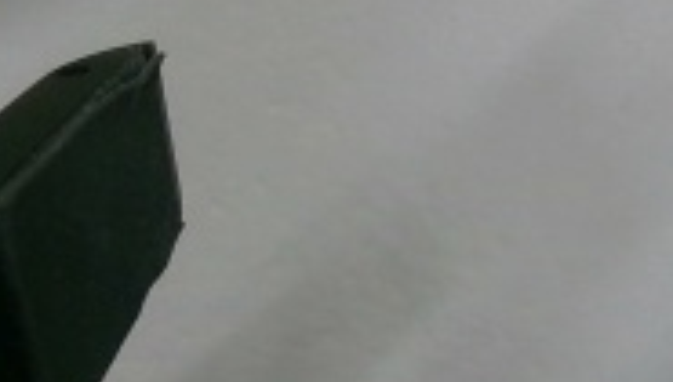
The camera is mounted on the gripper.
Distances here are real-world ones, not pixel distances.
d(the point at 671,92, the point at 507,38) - 0.04 metres.
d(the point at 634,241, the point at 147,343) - 0.09 metres.
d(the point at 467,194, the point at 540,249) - 0.02 metres.
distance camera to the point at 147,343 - 0.15 metres.
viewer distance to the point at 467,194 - 0.16 metres.
